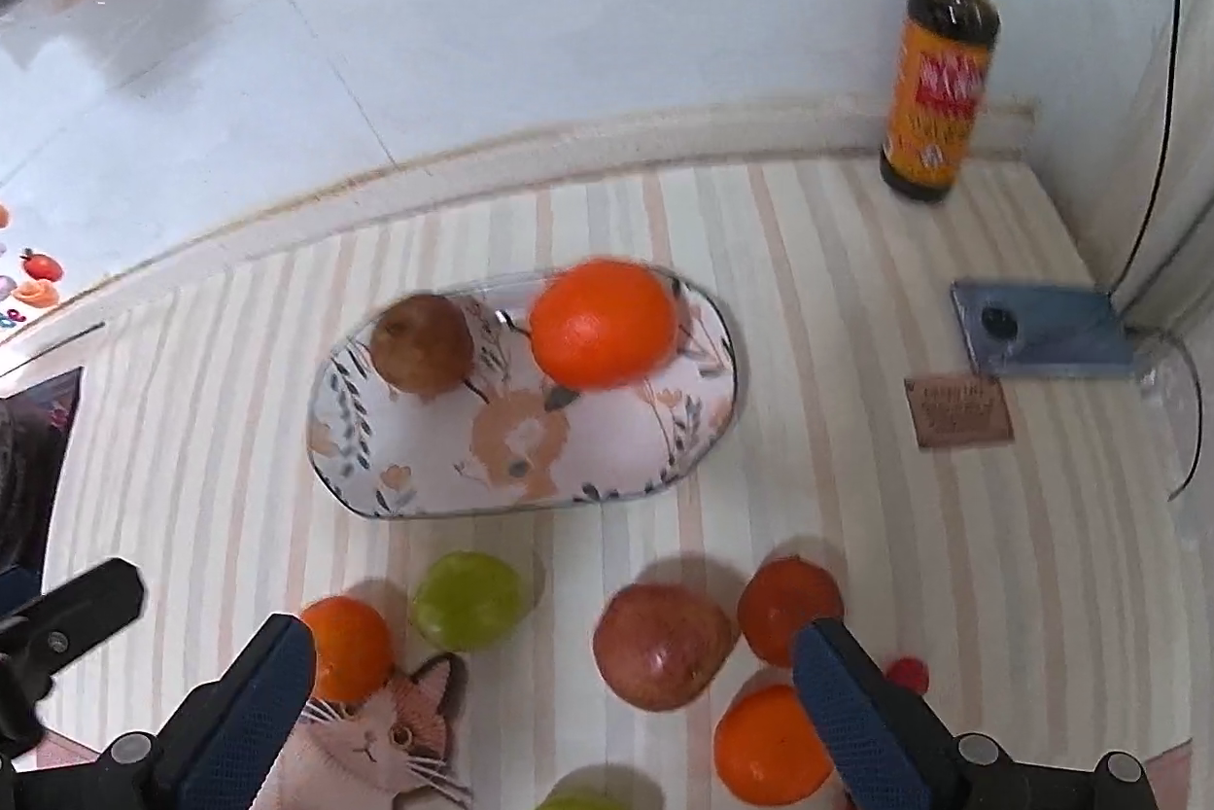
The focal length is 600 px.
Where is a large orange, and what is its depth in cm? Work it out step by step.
Pixel: (603, 324)
Edges: (529, 338), (679, 309)
Span in pixels = sqrt((679 - 529)^2 + (338 - 309)^2) = 153 px
Real span: about 8.4 cm
Distance from the camera = focal length * real span / span in pixels = 600 * 8.4 / 153 = 32.9 cm
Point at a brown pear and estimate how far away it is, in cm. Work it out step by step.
Pixel: (421, 353)
Edges: (401, 298), (440, 395)
Span in pixels = sqrt((440 - 401)^2 + (395 - 298)^2) = 105 px
Real span: about 6.5 cm
Distance from the camera = focal length * real span / span in pixels = 600 * 6.5 / 105 = 37.1 cm
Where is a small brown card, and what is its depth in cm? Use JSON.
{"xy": [958, 410], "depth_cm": 31.3}
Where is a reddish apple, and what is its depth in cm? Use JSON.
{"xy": [661, 645], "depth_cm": 26.4}
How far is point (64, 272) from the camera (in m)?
0.487
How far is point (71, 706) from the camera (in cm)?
39.0
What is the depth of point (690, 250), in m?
0.396
